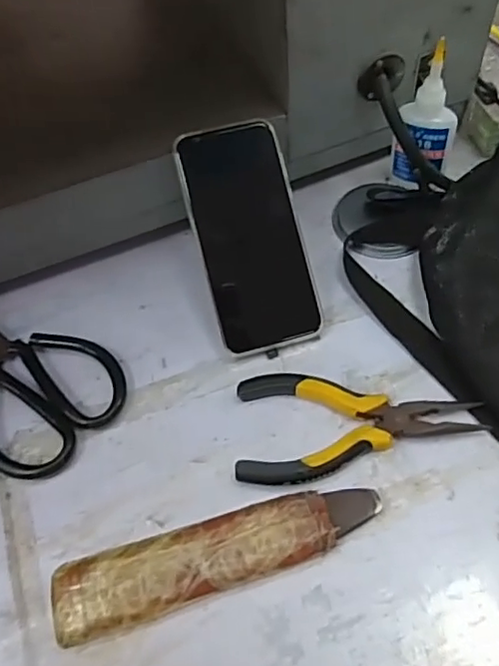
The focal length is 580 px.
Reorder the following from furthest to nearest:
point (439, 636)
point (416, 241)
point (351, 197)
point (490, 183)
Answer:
point (351, 197) > point (416, 241) > point (490, 183) > point (439, 636)

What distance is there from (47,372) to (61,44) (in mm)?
337

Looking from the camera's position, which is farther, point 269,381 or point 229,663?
point 269,381

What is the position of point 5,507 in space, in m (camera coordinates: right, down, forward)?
(-0.154, 0.109, 0.383)

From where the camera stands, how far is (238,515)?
0.352m

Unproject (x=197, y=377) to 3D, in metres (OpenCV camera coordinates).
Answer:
(-0.037, 0.031, 0.421)

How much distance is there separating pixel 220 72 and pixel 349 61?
128mm

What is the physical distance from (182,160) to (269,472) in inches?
8.71

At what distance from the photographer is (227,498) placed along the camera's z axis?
37.4 centimetres

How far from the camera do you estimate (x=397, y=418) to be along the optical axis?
1.242 ft

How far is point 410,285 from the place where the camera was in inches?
17.41

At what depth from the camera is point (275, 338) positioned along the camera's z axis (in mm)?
418

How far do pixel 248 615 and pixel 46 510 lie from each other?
14.0 centimetres

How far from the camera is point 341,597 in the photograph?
1.124 feet

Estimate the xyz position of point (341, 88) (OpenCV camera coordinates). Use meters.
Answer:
(0.071, -0.189, 0.428)

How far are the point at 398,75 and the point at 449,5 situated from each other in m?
0.060

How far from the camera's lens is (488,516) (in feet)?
1.167

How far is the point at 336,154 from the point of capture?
479mm

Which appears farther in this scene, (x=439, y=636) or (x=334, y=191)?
(x=334, y=191)

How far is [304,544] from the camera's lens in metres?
0.341

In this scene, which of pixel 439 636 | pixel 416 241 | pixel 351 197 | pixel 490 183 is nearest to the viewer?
pixel 439 636

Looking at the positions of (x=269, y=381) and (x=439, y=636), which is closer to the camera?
(x=439, y=636)

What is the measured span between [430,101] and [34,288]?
1.167 feet
